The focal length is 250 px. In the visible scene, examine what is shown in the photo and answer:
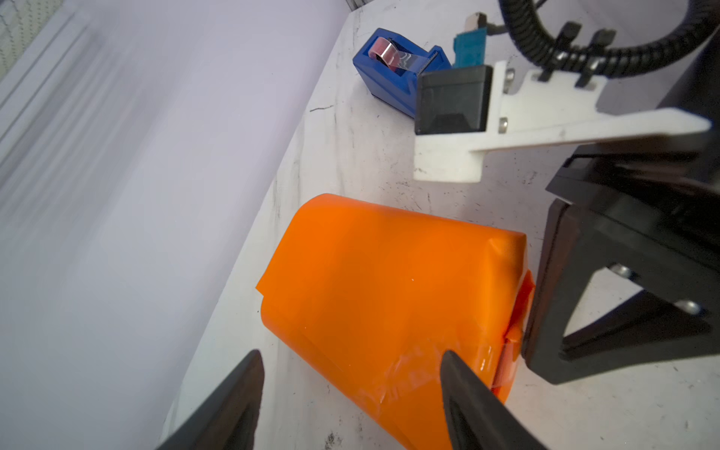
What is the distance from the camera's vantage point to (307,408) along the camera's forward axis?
0.272 m

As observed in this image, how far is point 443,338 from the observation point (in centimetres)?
14.7

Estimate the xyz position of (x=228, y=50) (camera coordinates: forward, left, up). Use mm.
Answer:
(442, 218, 279)

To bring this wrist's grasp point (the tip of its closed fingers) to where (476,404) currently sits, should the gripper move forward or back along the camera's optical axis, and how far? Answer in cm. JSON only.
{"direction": "back", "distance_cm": 2.6}

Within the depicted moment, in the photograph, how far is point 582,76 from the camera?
0.097 m

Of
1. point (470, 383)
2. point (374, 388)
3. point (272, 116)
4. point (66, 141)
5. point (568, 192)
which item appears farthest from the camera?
point (272, 116)

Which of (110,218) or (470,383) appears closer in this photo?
(470,383)

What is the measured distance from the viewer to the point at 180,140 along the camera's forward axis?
0.405 meters

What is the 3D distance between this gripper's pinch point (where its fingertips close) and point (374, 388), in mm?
82

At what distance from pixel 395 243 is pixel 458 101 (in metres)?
0.108

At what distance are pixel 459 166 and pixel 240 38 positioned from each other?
20.14 inches

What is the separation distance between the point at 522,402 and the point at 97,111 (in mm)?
548

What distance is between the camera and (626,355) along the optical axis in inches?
4.17

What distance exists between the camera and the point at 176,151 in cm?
40.2

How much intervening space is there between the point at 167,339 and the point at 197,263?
123mm

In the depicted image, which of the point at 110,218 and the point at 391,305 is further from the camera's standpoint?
the point at 110,218

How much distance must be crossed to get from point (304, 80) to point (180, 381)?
1.937ft

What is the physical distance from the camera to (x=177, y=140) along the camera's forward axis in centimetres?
40.2

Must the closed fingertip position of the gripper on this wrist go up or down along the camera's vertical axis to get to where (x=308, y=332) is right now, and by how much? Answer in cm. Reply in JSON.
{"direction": "down", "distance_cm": 3.4}

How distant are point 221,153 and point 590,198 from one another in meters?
0.492

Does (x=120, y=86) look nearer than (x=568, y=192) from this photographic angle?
No

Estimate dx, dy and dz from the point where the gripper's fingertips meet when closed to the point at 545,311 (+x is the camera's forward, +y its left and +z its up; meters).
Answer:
(0.022, -0.088, 0.013)

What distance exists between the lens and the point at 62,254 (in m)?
0.326

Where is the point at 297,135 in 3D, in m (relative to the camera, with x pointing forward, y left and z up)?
(0.519, 0.115, 0.164)

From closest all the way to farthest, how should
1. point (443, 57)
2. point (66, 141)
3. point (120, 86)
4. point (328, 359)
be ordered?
point (328, 359), point (443, 57), point (66, 141), point (120, 86)

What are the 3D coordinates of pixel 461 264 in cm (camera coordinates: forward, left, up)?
(15.7, -6.7, -2.4)

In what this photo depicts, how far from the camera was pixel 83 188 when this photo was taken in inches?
13.13
